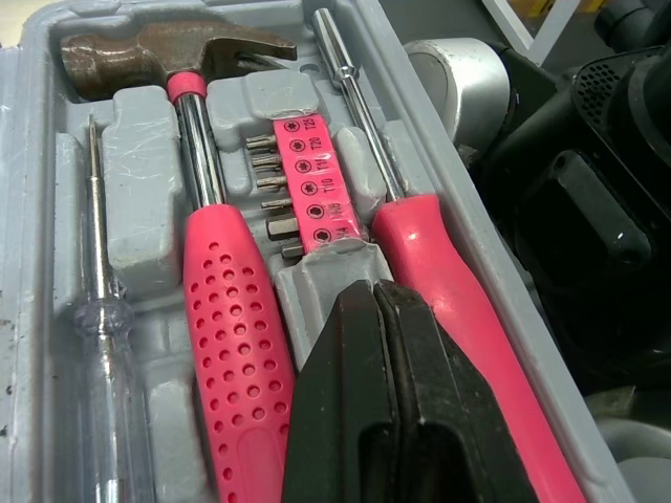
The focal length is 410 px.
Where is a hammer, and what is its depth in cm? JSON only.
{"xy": [238, 343], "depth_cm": 9.1}
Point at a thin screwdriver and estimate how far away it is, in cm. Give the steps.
Location: (409, 230)
Edge pixels: (399, 281), (456, 252)
Apparent size = √((456 - 399)² + (281 - 252)²) = 64 px
Real size ≈ 1.7 cm
Depth = focal length · real size / apparent size = 410 · 1.7 / 64 = 10.9 cm
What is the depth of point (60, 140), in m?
0.11
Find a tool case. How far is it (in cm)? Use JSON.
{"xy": [43, 112], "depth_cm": 11.3}
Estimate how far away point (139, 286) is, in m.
0.10
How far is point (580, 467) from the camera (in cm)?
8.7
